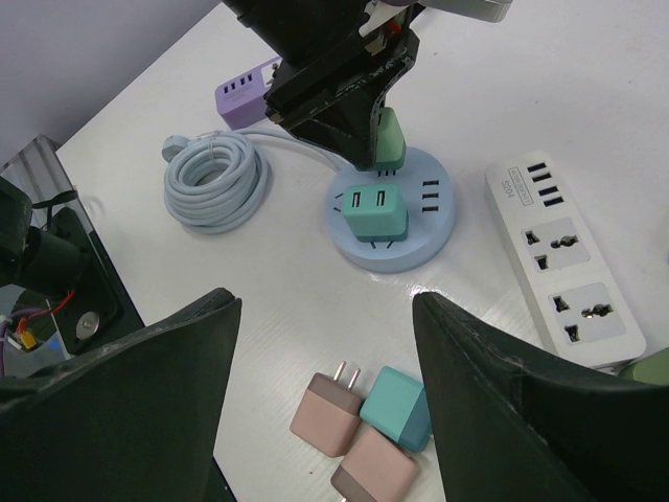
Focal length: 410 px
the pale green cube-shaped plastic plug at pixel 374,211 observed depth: 280 millimetres
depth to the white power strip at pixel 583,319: 250 millimetres
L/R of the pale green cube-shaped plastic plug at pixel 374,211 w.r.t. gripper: right
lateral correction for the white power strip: 157 millimetres to the right
